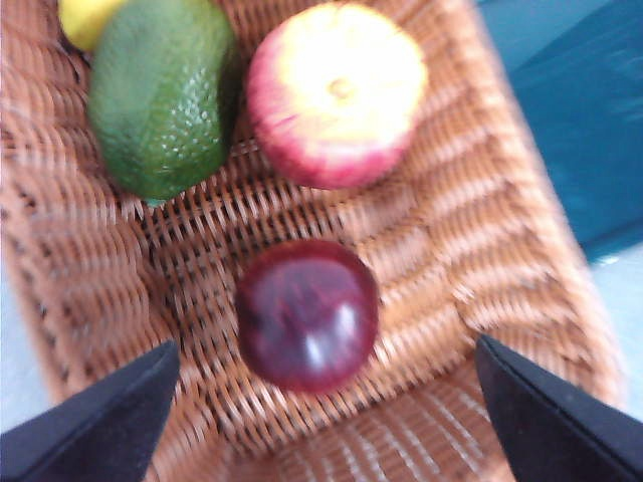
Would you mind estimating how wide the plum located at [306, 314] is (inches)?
2.1

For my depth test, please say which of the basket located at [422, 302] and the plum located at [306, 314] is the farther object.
basket

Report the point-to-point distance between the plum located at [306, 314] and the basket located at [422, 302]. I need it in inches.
3.5

